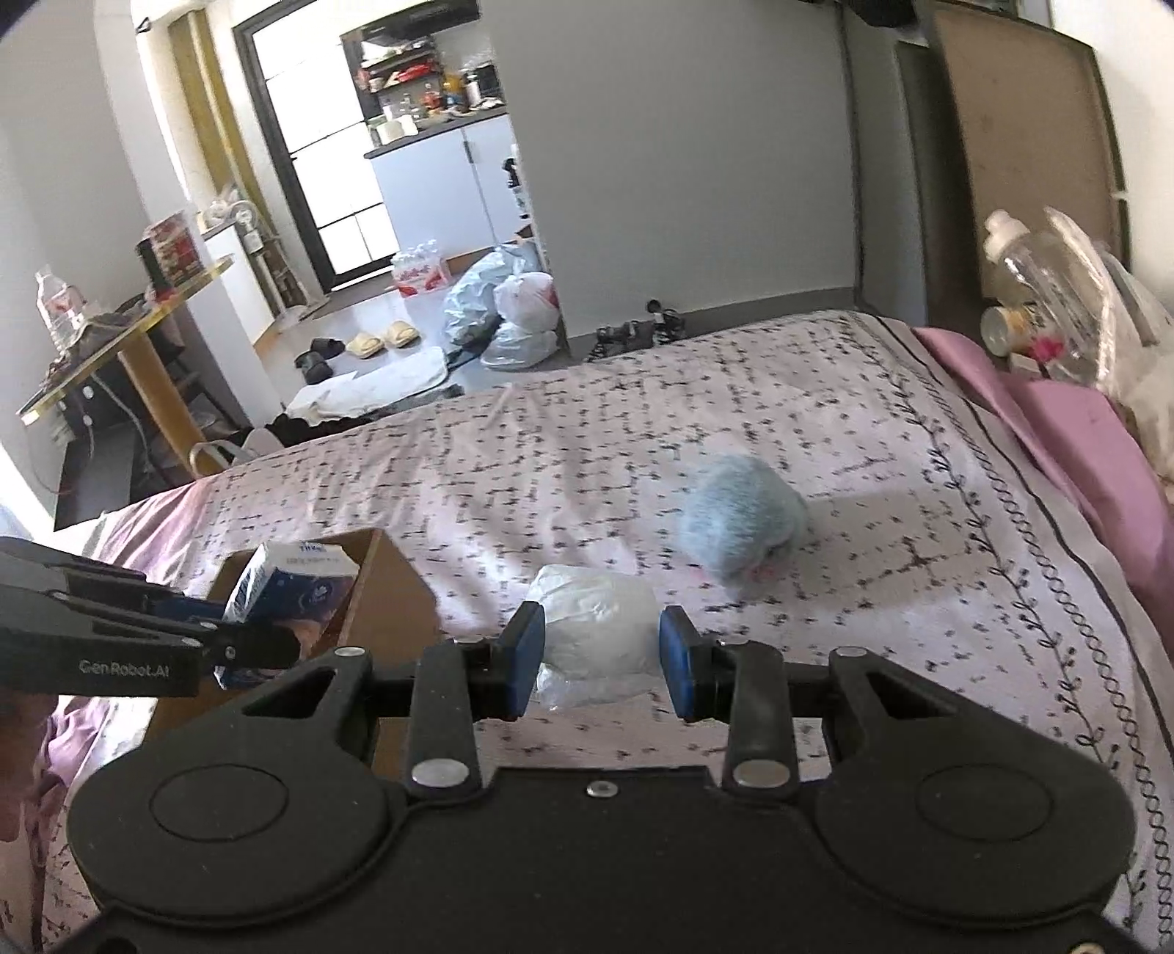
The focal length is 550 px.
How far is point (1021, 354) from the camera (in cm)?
51.6
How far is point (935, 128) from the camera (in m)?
0.464
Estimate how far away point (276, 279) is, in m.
2.668
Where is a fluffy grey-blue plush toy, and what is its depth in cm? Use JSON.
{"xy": [743, 514], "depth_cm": 31.8}
